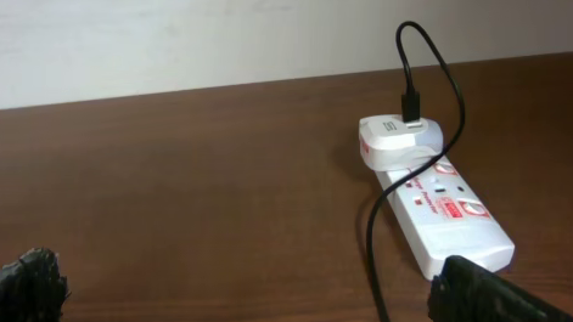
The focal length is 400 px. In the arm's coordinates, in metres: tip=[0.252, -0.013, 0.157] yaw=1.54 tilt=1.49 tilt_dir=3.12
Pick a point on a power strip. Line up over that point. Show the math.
Power strip: at (448, 225)
Where the gripper would land: below the image
Gap right in the image ≈ 0.129 m
Gap up in the image ≈ 0.154 m
Image right, in the arm's axes = (cos(yaw), sin(yaw)) = (cos(1.54), sin(1.54)) = (0.031, 1.000)
Image up, in the arm's axes = (-sin(yaw), cos(yaw)) = (-1.000, 0.031)
Move = gap right × image right + gap up × image up = 0.129 × (0.031, 1.000) + 0.154 × (-1.000, 0.031) = (-0.150, 0.134) m
Target = tip + move = (0.252, -0.013) + (-0.150, 0.134) = (0.102, 0.121) m
Distance to move = √((-0.150)² + 0.134²) = 0.201 m
Already lined up (within 0.02 m)? 0.201 ≥ 0.02, so no
